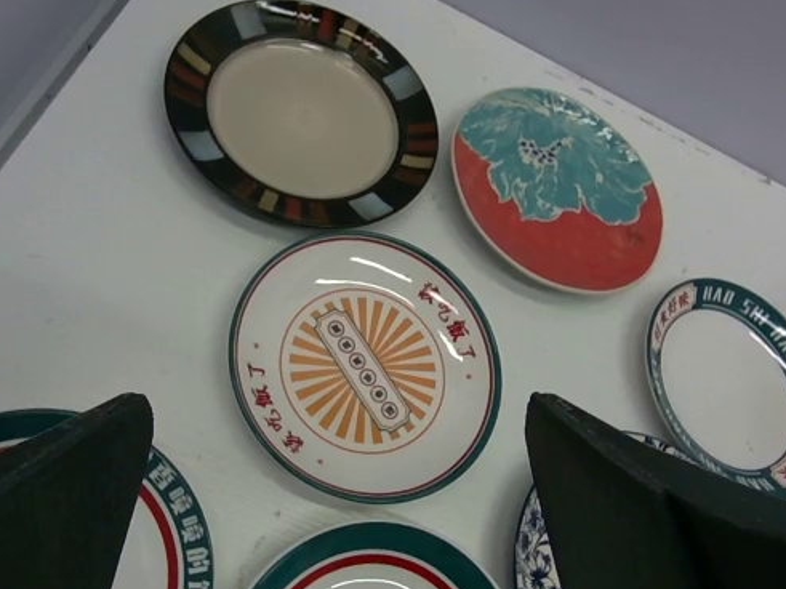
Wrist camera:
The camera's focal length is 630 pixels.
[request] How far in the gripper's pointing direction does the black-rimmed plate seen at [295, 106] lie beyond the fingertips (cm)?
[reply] Around 39.5 centimeters forward.
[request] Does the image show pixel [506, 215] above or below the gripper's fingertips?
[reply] In the image, pixel [506, 215] is above the gripper's fingertips.
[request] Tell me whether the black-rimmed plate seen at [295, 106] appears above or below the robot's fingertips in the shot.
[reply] In the shot, the black-rimmed plate seen at [295, 106] is above the robot's fingertips.
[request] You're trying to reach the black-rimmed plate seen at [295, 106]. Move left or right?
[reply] From what I can see, left.
